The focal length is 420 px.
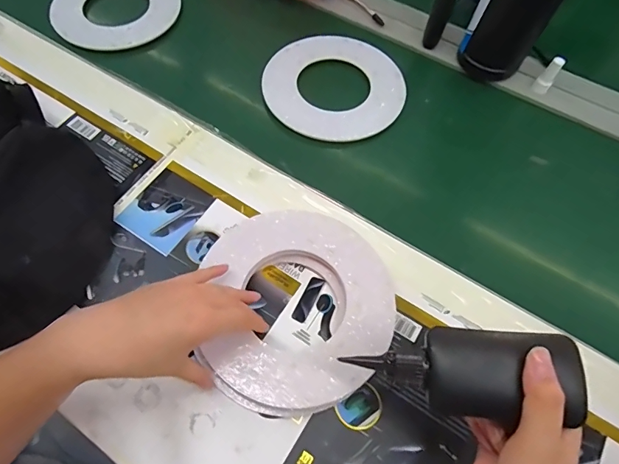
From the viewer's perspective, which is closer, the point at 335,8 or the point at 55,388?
the point at 55,388

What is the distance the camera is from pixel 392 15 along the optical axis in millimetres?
674

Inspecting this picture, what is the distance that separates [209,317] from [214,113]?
19.42 inches

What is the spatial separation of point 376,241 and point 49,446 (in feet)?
1.503

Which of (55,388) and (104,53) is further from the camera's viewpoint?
(104,53)

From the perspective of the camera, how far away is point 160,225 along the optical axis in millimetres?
474

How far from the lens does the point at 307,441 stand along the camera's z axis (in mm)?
387

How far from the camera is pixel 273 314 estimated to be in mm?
437

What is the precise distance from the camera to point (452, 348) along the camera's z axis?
0.289 metres

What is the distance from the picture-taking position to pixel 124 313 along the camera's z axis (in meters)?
0.314

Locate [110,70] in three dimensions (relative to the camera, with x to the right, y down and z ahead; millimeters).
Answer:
(-297, -241, 607)

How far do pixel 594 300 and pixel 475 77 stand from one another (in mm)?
366

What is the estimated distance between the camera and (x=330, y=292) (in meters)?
0.452

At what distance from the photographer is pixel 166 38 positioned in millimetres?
624

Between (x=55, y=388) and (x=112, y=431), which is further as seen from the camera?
(x=112, y=431)

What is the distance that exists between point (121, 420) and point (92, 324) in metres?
0.127

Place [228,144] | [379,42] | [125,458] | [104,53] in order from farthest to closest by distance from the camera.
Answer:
[379,42] > [104,53] > [228,144] > [125,458]

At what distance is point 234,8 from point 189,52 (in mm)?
102

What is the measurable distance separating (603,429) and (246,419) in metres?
0.349

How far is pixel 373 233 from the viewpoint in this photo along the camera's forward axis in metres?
0.494

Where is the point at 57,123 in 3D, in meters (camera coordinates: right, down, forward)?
(-0.328, -0.141, 0.524)

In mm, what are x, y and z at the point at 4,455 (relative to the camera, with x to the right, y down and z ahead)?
(-240, 176, 318)

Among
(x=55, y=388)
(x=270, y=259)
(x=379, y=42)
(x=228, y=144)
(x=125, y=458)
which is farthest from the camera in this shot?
(x=379, y=42)
